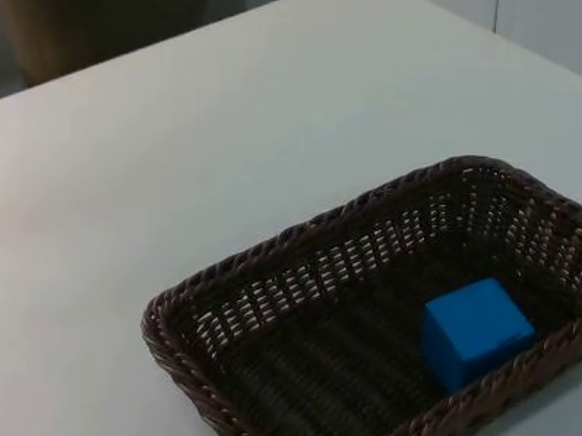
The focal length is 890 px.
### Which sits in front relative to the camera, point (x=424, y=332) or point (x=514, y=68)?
point (x=424, y=332)

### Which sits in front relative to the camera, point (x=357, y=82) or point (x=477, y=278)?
point (x=477, y=278)

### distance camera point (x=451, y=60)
0.907 meters

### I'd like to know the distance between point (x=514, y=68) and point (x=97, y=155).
0.410 meters

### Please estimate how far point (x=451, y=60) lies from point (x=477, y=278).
0.340 meters

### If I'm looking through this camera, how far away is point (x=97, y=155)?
0.804 meters

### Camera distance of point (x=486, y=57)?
0.906 meters

